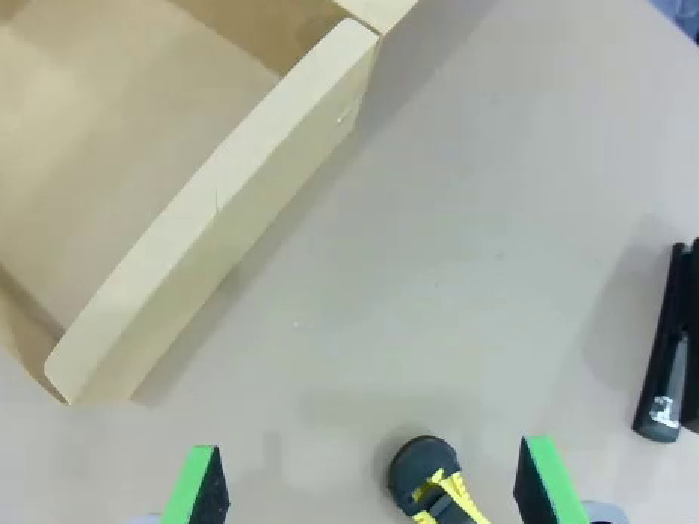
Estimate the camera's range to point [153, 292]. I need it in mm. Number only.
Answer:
170
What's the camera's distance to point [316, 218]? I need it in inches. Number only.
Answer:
10.8
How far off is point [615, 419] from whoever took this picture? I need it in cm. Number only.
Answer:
27.2
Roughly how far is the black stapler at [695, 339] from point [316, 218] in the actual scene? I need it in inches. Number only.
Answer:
8.3
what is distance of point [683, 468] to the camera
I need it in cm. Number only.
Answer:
27.0
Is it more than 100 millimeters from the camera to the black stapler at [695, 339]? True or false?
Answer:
true
